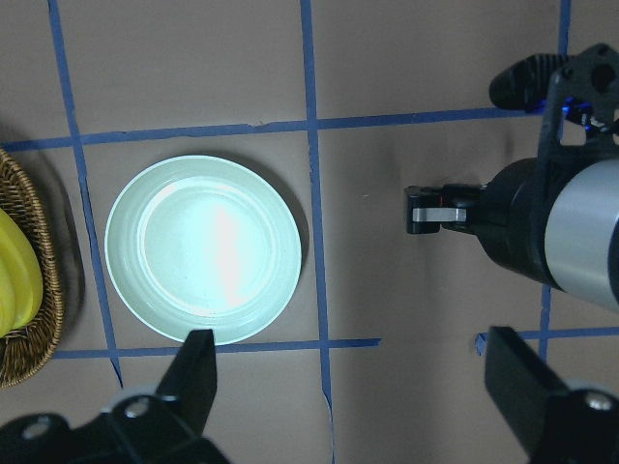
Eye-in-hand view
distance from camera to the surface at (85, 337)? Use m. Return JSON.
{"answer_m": 0.504}
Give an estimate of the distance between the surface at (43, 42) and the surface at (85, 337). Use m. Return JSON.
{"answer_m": 0.309}
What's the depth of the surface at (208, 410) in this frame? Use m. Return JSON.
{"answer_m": 0.136}
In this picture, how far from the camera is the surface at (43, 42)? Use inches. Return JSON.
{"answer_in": 16.9}
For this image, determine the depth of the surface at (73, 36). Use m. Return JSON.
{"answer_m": 0.428}
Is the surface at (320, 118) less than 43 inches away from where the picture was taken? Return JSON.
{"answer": true}
